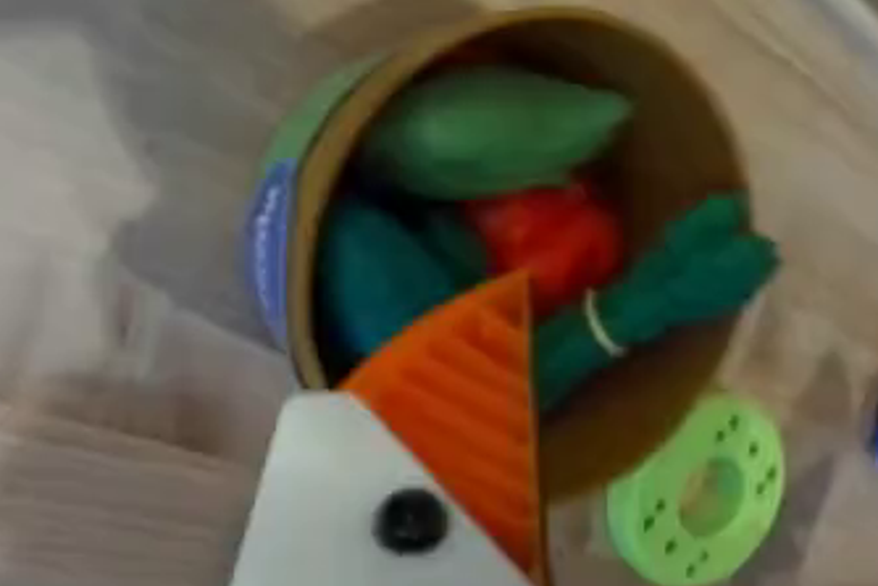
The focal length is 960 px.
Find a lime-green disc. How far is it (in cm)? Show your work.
Pixel: (692, 505)
Endpoints: (635, 565), (776, 428)
Apparent size = √((776 − 635)² + (565 − 428)²) = 197 px
Real size ≈ 8.8 cm
Depth = focal length × real size / apparent size = 960 × 8.8 / 197 = 42.9 cm
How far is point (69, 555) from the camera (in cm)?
30.1
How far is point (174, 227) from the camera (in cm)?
29.6
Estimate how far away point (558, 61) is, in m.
0.28
